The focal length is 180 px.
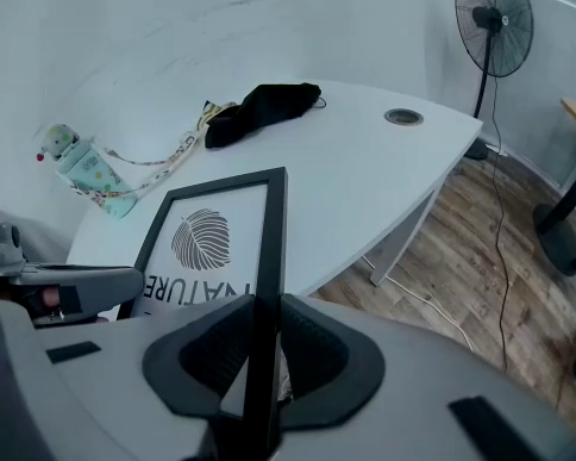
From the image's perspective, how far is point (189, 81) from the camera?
37.6 cm

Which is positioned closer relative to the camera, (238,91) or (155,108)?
(155,108)

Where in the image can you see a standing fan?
[494,23]

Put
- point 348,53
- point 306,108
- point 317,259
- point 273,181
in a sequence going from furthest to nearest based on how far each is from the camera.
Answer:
1. point 348,53
2. point 306,108
3. point 317,259
4. point 273,181

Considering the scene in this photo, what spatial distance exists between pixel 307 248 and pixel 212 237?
0.285 ft

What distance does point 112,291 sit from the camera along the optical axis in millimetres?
98

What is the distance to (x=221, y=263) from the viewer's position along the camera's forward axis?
12.9cm

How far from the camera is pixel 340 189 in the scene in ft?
0.655

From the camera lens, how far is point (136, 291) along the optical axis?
115mm

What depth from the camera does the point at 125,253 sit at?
22.8 cm

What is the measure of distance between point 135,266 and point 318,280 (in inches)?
6.62

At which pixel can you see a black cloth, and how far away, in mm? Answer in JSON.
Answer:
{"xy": [267, 100], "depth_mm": 296}

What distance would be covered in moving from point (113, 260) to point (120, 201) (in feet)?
0.402

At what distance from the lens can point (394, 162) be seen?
202 mm

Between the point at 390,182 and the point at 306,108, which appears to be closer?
the point at 390,182

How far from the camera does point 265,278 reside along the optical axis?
118 mm

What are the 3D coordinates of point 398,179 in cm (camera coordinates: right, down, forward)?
(12.8, -5.5, 18.8)

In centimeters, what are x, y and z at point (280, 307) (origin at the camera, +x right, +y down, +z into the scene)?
(-0.4, 4.8, 10.9)

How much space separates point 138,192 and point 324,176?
0.378m
